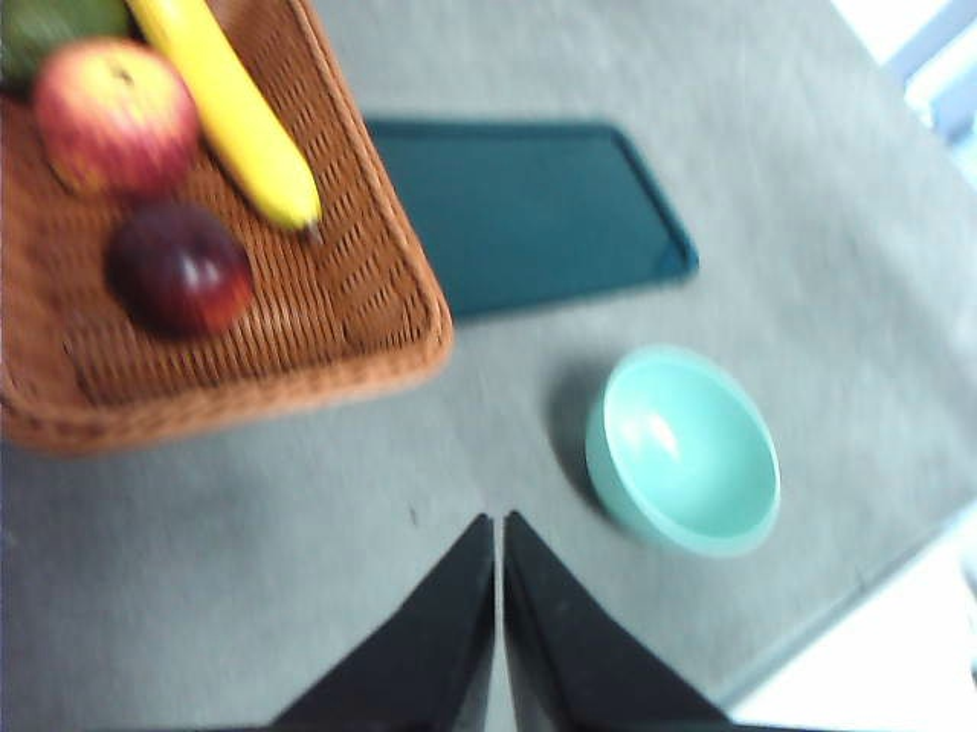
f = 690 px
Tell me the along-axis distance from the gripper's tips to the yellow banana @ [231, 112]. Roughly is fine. 0.28 m.
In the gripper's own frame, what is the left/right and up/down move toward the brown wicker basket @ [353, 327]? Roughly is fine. Left: 0.08 m, down: 0.04 m.
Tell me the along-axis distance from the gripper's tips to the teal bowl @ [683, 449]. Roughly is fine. 0.31 m.
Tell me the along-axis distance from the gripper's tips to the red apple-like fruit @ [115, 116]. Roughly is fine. 0.22 m.
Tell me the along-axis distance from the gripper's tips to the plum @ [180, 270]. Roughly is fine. 0.18 m.
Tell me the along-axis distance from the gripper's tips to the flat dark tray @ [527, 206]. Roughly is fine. 0.41 m.
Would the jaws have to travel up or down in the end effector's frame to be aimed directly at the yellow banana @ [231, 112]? Up.
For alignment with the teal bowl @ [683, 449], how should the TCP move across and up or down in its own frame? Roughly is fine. Right: 0.12 m, down: 0.14 m.
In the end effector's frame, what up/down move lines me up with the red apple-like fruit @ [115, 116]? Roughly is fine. Up: 0.07 m.
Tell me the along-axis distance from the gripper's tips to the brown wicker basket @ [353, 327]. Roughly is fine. 0.26 m.
